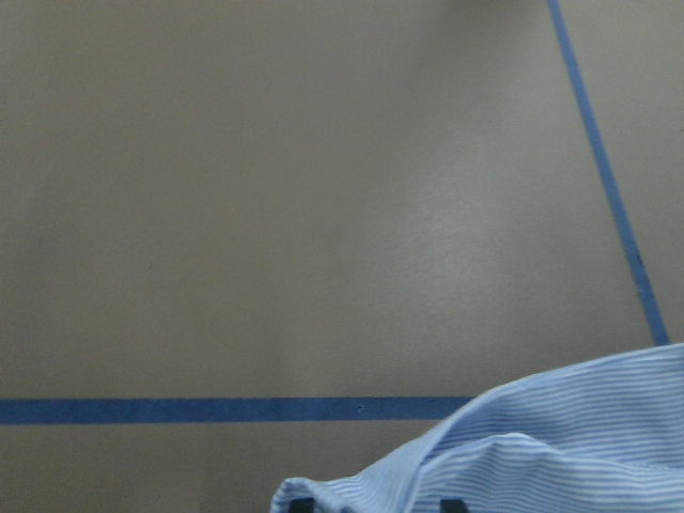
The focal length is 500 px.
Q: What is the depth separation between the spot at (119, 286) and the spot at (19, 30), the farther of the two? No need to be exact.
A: about 5 cm
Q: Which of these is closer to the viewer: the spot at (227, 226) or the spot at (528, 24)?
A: the spot at (227, 226)
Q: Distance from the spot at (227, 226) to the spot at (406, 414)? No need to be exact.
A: about 13 cm
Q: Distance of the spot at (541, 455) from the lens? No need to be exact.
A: about 20 cm
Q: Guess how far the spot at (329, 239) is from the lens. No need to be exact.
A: about 26 cm
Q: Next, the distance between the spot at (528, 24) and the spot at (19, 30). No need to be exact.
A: about 34 cm
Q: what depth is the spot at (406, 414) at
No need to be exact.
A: about 23 cm
